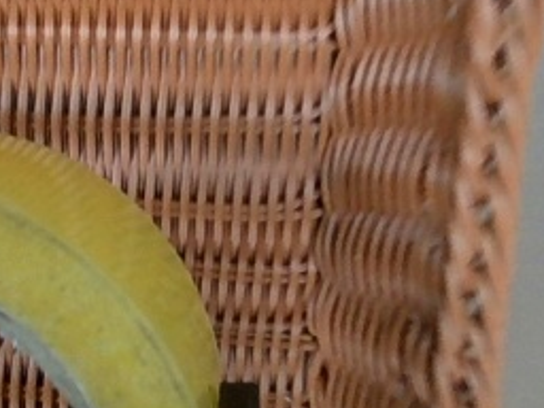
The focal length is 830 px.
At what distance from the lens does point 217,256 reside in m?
0.248

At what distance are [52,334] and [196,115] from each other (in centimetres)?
12.4

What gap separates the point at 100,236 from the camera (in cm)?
13.2

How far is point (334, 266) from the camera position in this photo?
0.234 m

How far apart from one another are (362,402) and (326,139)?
0.072 meters

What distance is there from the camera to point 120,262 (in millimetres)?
130

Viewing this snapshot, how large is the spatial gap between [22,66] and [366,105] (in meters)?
0.099

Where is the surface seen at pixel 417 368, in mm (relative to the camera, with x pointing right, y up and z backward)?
(34, -39, -203)

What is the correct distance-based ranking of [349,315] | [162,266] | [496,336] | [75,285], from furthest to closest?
[349,315]
[496,336]
[162,266]
[75,285]

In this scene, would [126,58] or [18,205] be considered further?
[126,58]

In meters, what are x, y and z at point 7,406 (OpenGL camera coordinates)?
(-0.081, -0.062, -0.253)

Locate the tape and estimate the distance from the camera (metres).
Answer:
(60, 279), 0.119 metres

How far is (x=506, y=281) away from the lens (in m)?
0.187

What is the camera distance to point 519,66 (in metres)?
0.178

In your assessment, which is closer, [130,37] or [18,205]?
[18,205]

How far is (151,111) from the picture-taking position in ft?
0.770

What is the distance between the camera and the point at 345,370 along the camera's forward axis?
232 mm

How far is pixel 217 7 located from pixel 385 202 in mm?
73
